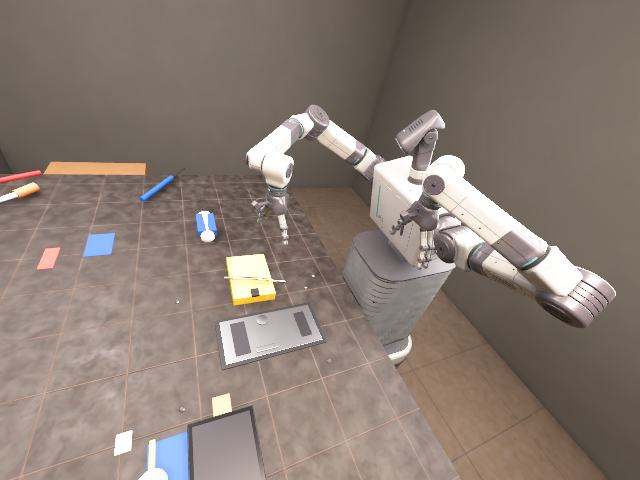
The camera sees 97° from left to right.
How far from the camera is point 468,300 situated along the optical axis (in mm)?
2152

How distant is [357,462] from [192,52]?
2.604 m

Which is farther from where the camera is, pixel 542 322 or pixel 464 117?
pixel 464 117

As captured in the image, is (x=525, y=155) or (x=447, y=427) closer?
(x=447, y=427)

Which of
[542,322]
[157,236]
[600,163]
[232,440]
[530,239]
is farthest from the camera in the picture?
[542,322]

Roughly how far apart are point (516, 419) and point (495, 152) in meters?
1.633

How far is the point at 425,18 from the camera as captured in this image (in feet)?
7.465

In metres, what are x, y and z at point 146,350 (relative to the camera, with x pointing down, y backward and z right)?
(0.301, -0.770, -0.472)

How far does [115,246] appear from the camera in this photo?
1.028 metres

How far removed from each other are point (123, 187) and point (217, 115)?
54.98 inches

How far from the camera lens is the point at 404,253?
1104 millimetres

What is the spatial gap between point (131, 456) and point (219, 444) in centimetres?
17.7

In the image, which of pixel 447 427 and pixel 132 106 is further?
pixel 132 106

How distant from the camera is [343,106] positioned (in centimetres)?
280.9

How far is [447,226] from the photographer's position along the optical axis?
90.5 cm

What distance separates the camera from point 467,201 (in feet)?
1.943

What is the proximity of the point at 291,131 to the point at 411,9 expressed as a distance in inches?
91.32

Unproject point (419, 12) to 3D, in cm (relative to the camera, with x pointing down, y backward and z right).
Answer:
(-186.9, -232.4, 81.7)

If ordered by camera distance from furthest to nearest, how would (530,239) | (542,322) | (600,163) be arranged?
1. (542,322)
2. (600,163)
3. (530,239)

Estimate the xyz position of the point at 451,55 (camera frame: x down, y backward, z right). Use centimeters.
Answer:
(-136.6, -209.4, 97.4)

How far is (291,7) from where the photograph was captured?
2.147m

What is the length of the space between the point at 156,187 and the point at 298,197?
6.082ft

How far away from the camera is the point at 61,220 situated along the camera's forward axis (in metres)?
1.072
